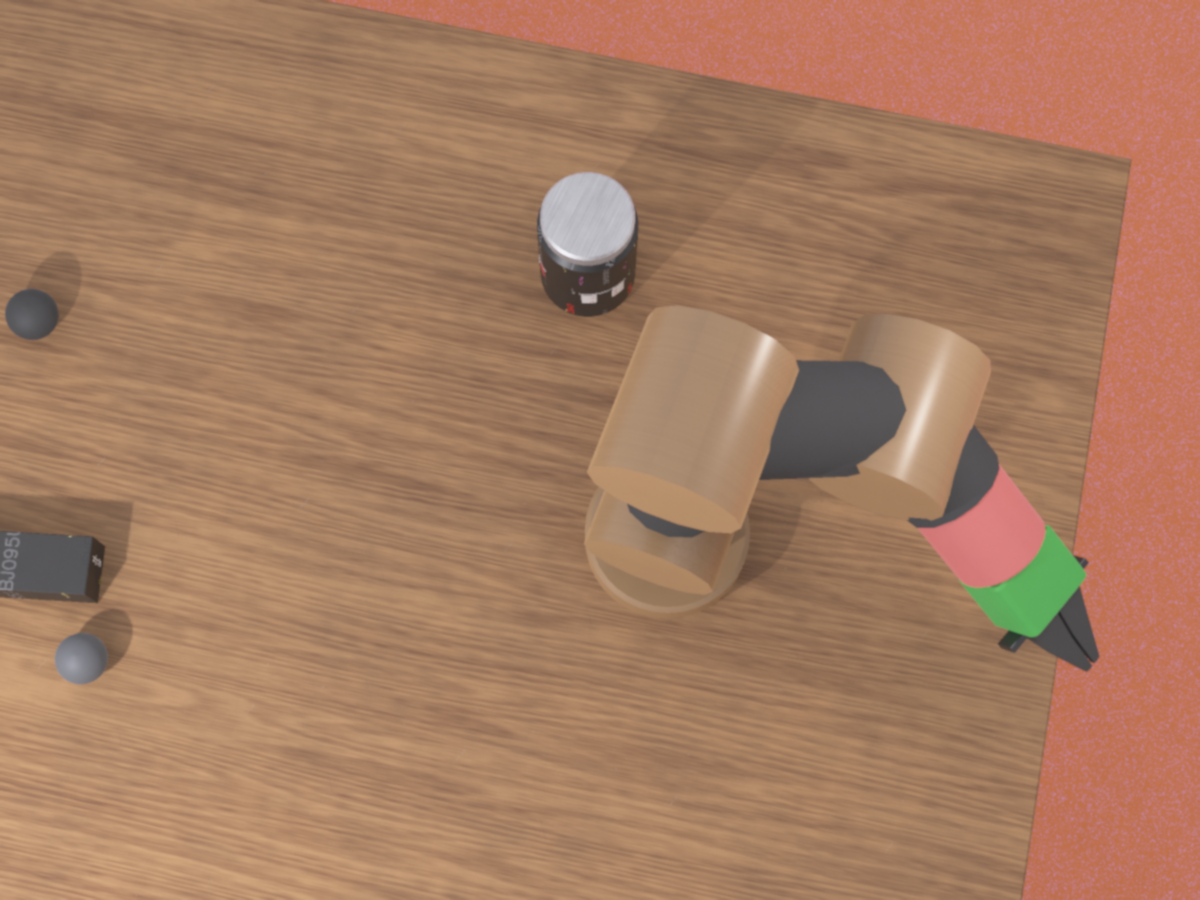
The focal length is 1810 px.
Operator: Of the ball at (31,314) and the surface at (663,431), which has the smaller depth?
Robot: surface at (663,431)
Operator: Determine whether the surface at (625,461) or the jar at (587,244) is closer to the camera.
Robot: surface at (625,461)
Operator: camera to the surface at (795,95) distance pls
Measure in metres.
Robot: 1.58
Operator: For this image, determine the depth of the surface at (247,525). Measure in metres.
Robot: 1.48
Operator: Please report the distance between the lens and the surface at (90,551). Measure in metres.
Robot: 1.43
